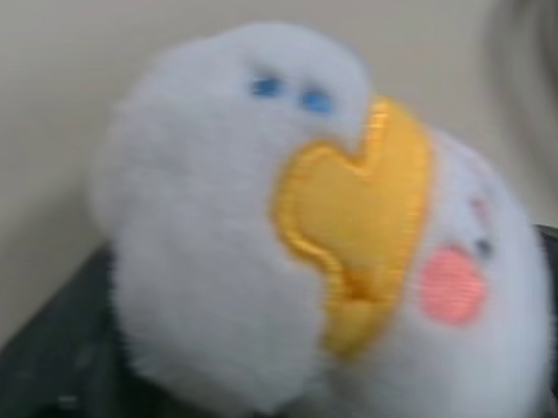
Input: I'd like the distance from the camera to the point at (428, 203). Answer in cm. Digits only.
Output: 7.5
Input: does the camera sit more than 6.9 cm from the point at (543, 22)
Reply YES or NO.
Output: YES
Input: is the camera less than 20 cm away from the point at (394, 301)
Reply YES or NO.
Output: YES
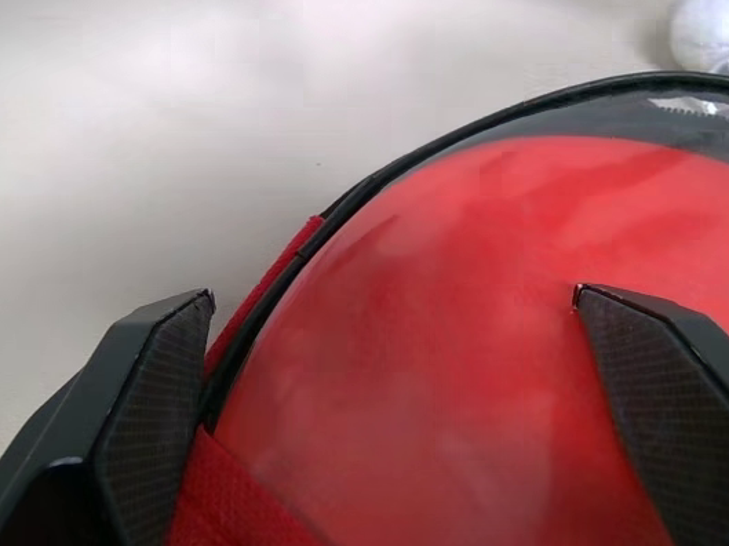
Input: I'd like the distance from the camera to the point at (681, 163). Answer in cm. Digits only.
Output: 12.8
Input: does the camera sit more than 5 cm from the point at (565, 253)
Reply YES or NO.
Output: YES
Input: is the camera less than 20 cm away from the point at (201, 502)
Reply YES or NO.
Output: YES
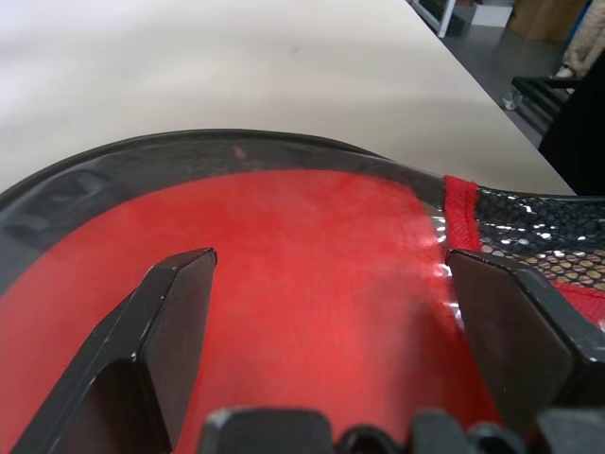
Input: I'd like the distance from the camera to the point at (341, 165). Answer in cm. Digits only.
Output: 15.8
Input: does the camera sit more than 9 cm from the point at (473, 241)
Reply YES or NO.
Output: YES
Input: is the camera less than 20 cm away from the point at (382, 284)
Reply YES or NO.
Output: YES
